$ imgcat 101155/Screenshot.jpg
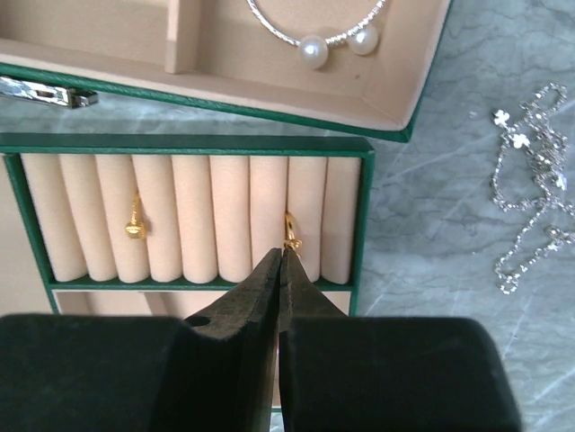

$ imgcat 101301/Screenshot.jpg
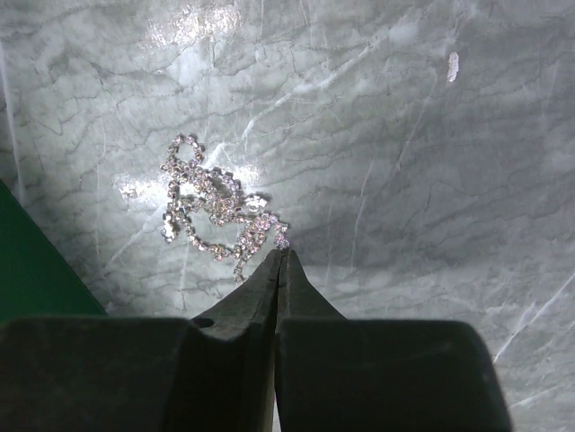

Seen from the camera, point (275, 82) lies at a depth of 12.1 centimeters.
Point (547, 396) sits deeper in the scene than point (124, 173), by 3.5 centimeters.
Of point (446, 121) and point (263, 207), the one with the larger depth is point (263, 207).
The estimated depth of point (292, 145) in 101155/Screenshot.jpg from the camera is 14.9 centimeters.
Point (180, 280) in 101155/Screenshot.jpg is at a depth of 17.0 centimeters.
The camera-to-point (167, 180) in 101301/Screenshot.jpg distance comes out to 14.2 centimeters.
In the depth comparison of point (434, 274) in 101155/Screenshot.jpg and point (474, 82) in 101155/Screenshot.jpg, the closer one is point (474, 82) in 101155/Screenshot.jpg.
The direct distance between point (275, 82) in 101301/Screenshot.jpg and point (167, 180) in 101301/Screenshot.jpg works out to 5.9 centimeters.
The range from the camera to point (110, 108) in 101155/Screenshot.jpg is 15.4 centimeters.
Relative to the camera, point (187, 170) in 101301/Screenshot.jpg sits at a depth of 13.7 centimeters.
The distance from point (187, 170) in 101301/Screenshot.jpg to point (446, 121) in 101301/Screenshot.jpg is 9.7 centimeters.
